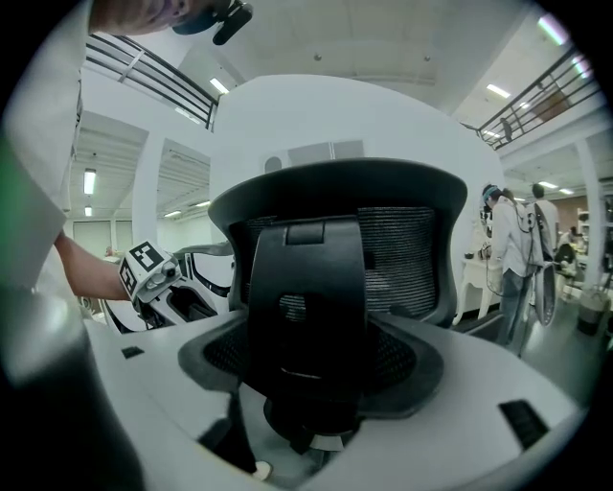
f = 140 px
(1) How far is it from pixel column 195, row 145 over to pixel column 326, row 113 (centimeters)?
Solution: about 178.2 centimeters
(2) Check whether pixel column 195, row 145 lies at a greater depth than pixel column 303, row 128. Answer yes or no.
Solution: yes
(3) How far off is pixel column 341, row 115 from whoever took this picture (centimeters)?
Solution: about 113.5 centimeters
(4) How distant is pixel column 331, row 129 from pixel column 341, row 115 (centimeters)?
Solution: about 20.6 centimeters
(5) Which is closer: pixel column 326, row 113, pixel column 306, row 186?
Solution: pixel column 306, row 186
(6) What is the distance between the camera and pixel column 247, row 146 (centimeters)?
Solution: about 151.2 centimeters
(7) What is the direct line distance between pixel column 306, row 186 and pixel column 303, row 128 (centimeters)?
Solution: about 161.1 centimeters
